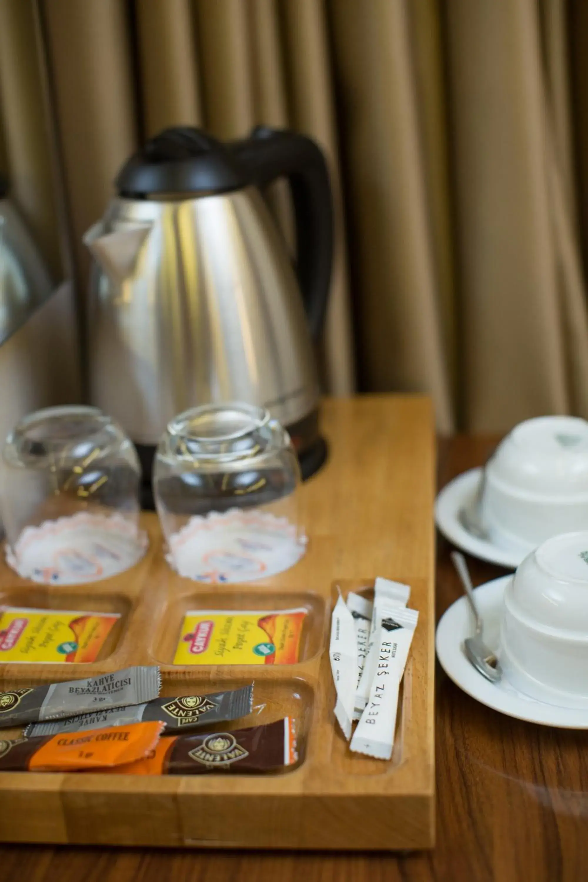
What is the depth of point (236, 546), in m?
0.711
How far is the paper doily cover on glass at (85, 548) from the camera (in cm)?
72.9
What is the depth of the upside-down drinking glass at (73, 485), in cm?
74.0
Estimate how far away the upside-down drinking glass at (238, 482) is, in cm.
71.3
